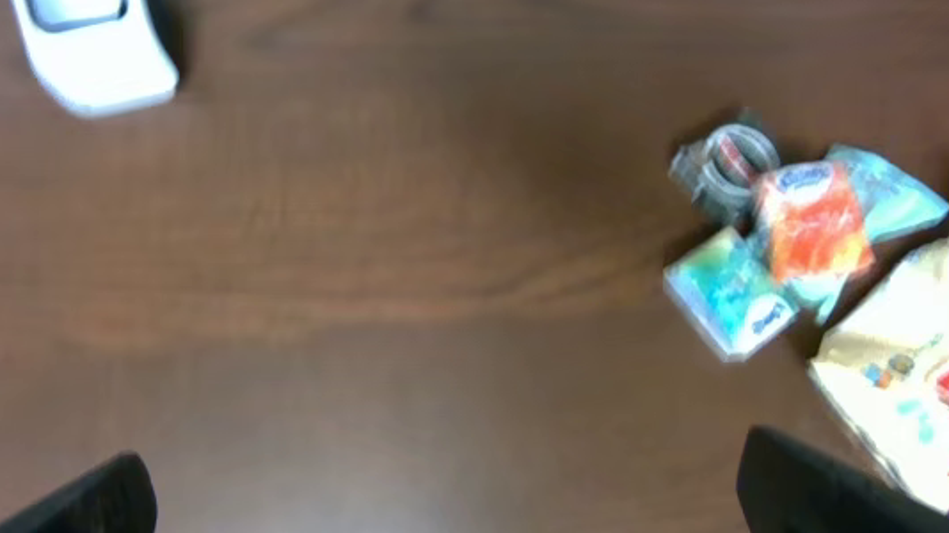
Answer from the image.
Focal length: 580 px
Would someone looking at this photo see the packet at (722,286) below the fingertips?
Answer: no
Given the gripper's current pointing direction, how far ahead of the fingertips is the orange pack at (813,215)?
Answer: 28.5 centimeters
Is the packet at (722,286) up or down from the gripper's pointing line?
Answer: down
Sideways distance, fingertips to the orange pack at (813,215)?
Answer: right: 24.6 centimeters
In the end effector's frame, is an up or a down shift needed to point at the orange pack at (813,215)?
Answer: down
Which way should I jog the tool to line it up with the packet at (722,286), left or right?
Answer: right
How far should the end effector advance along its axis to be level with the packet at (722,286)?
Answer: 27.8 centimeters
